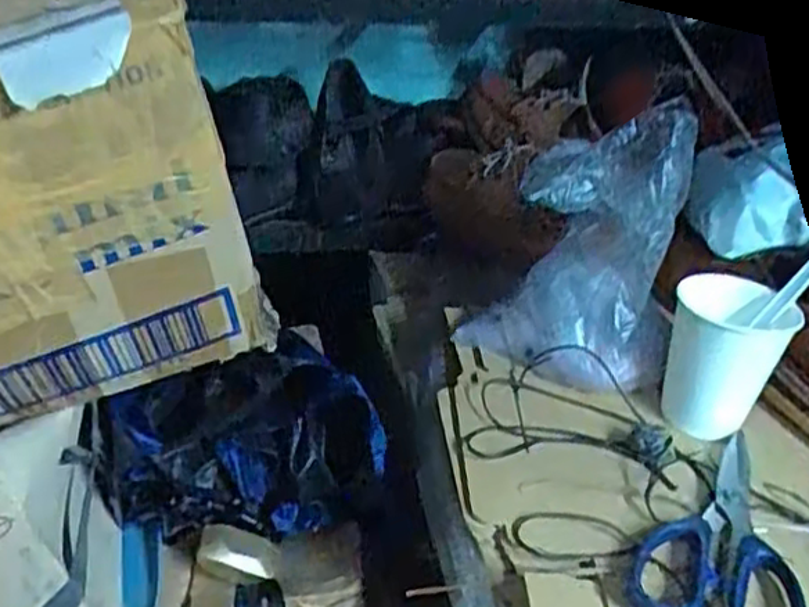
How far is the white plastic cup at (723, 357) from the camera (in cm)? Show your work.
Endpoints: (719, 273), (719, 440)
Physical span ≈ 10.6 cm
Apparent span = 440 - 273 = 167 px
Focal length ≈ 850 px
Depth = focal length · physical span / apparent span = 850 · 10.6 / 167 = 54.0 cm
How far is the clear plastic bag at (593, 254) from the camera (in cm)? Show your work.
Endpoints: (672, 99), (627, 392)
Physical span ≈ 19.6 cm
Apparent span = √((672 - 627)² + (392 - 99)²) = 296 px
Depth = focal length · physical span / apparent span = 850 · 19.6 / 296 = 56.3 cm
